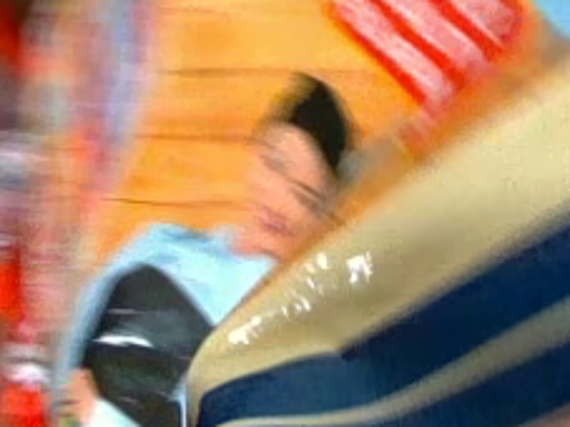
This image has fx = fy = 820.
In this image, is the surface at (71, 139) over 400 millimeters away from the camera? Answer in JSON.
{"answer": false}
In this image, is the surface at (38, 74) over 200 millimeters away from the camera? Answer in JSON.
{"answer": true}
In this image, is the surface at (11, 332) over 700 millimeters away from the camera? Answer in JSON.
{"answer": false}
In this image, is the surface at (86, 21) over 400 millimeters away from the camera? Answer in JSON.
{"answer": false}
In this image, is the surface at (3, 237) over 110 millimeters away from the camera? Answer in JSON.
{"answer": true}
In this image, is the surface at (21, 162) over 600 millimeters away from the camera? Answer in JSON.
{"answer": false}
